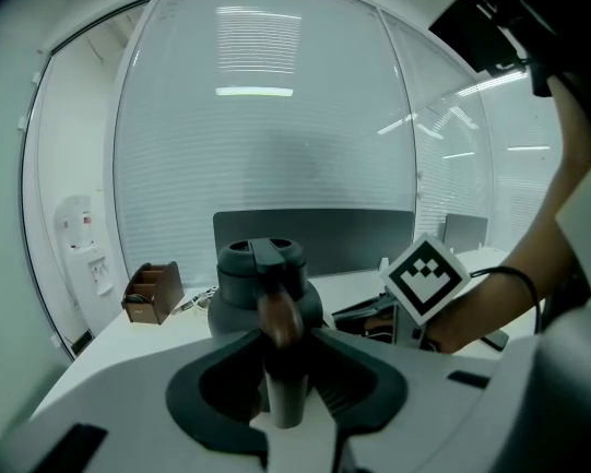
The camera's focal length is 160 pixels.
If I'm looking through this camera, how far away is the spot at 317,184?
approximately 22.5 inches
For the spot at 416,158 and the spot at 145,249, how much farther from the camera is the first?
approximately 7.6 inches
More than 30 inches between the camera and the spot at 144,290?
no
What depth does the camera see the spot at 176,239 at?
approximately 19.1 inches
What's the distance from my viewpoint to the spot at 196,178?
approximately 18.7 inches
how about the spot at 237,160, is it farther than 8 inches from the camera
yes
